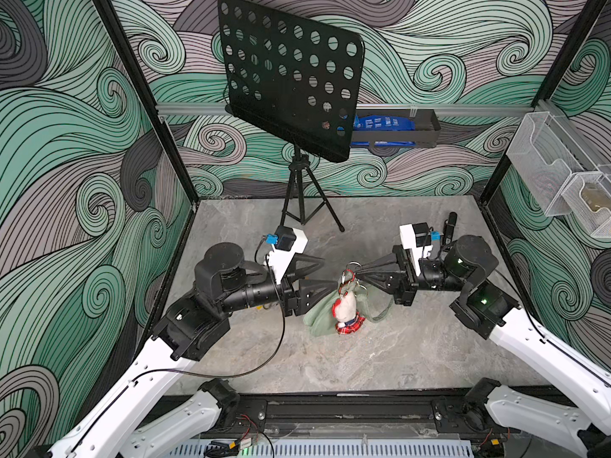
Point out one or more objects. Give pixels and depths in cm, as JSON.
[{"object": "black perforated music stand", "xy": [300, 79], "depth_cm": 68.1}, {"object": "black base rail", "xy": [406, 413], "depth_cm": 75.9}, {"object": "black stapler", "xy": [450, 223], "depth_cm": 110.4}, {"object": "blue snack package", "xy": [370, 122], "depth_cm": 93.7}]
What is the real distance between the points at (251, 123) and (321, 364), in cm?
67.9
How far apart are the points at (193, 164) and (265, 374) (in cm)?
78.6
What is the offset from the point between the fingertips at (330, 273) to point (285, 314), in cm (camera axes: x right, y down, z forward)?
-7.6, 5.9, -5.6
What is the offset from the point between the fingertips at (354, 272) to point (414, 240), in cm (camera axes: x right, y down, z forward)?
8.9, -6.3, -7.4
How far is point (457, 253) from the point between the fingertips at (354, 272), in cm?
18.1
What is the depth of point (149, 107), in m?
0.947
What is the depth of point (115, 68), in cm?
82.2
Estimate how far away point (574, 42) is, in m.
0.810
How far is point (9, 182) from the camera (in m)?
0.546
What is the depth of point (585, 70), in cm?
79.6
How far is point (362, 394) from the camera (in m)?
0.788
